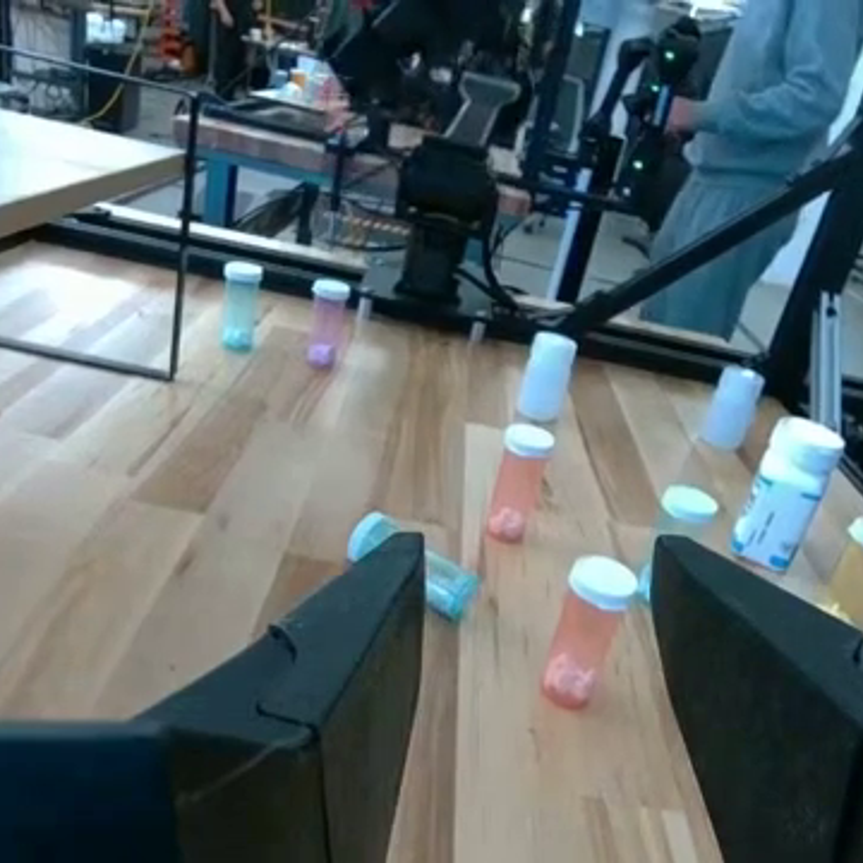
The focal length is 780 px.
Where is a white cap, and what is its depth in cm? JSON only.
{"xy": [602, 578], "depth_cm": 30.8}
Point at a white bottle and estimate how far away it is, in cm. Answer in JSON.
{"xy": [804, 454], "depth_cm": 44.6}
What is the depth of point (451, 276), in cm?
73.6
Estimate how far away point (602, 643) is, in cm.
31.5
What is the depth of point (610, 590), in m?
0.303
